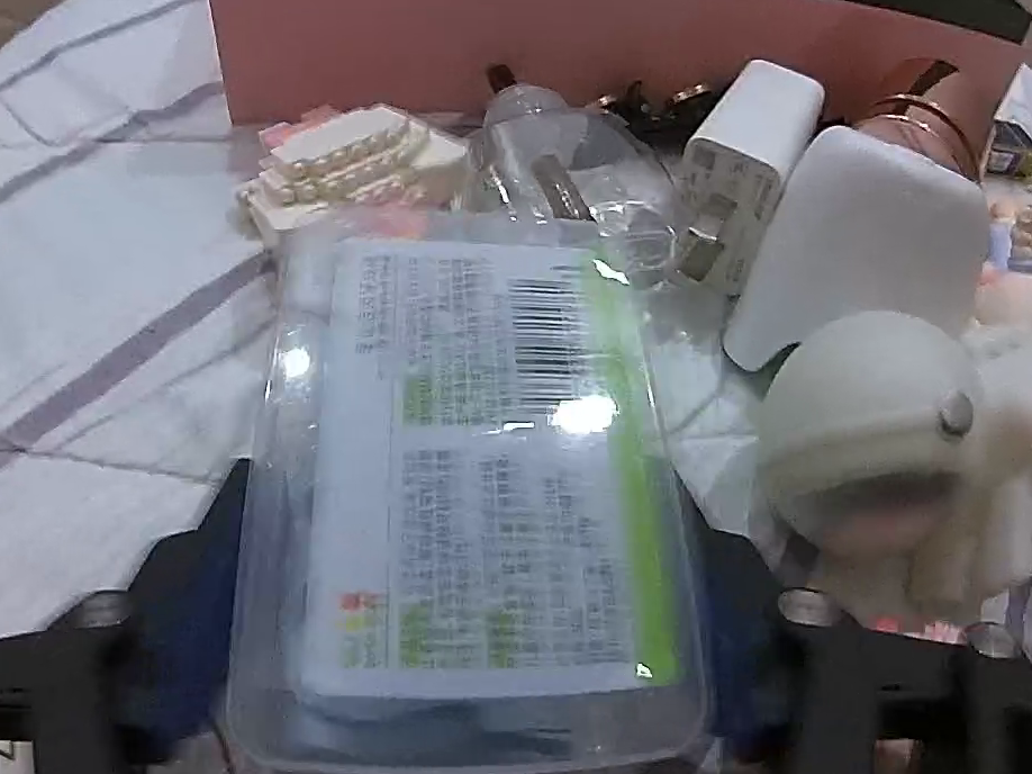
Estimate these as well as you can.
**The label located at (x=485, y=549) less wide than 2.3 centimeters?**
no

